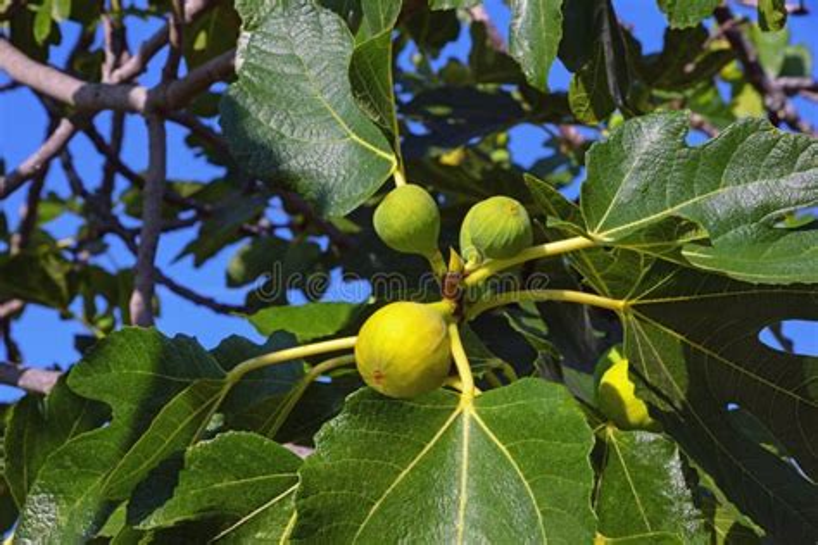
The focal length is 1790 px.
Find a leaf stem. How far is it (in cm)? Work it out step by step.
Position in the image: (542, 299)
Opposite edges: (466, 311), (623, 300)
Size in the image = sqrt((623 - 466)^2 + (311 - 300)^2) = 157 px
True size ≈ 7.6 cm
Distance from the camera = focal length * true size / size in the image = 1790 * 7.6 / 157 = 86.6 cm
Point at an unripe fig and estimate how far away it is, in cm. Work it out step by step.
Position in the image: (404, 349)
Opposite edges: (371, 387), (440, 307)
Size in the image = sqrt((440 - 371)^2 + (387 - 307)^2) = 106 px
True size ≈ 4.7 cm
Distance from the camera = focal length * true size / size in the image = 1790 * 4.7 / 106 = 79.4 cm
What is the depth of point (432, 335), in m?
0.795
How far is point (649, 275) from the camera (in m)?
0.861
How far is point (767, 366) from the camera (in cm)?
88.7
